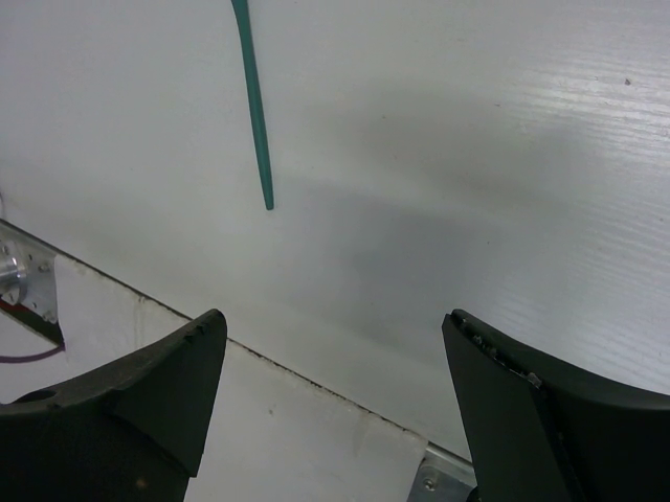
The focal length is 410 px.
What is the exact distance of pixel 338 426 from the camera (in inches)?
12.04

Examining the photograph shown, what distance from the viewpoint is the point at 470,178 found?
0.732 ft

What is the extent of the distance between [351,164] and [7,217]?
1.430 feet

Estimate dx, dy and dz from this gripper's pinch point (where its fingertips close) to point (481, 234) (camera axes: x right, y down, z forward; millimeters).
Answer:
(80, -34, 79)

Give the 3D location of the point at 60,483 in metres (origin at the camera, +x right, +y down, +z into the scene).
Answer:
(-0.042, 0.035, 0.061)

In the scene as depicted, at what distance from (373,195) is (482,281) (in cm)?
8.2

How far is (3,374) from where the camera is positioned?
0.567 m

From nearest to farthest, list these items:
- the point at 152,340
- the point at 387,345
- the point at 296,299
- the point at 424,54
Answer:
the point at 424,54
the point at 387,345
the point at 296,299
the point at 152,340

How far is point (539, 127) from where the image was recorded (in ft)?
0.663

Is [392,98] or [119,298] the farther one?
[119,298]

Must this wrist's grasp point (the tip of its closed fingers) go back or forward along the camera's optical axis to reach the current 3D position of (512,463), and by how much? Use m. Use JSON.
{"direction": "back", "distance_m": 0.056}

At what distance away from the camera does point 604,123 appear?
0.622ft

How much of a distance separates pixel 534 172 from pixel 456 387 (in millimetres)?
127

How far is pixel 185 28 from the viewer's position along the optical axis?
0.284 metres

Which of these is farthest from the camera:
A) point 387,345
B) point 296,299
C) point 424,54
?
point 296,299

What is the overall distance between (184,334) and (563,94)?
0.643 ft

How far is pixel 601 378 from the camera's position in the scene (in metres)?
0.084

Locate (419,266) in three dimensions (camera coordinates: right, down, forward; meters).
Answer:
(0.048, 0.007, 0.249)

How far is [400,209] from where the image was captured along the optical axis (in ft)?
0.806

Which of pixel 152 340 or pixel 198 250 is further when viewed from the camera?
pixel 152 340

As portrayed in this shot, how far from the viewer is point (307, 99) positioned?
10.04 inches

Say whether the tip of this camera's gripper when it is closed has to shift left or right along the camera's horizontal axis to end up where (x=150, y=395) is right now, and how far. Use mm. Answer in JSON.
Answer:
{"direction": "left", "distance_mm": 39}

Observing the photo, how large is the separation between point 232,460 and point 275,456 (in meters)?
0.057

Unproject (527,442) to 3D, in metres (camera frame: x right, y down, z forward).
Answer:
(0.039, 0.040, 0.086)

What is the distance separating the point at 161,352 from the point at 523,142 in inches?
7.52

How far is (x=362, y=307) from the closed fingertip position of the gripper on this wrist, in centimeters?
12.9

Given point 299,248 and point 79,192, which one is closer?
point 299,248
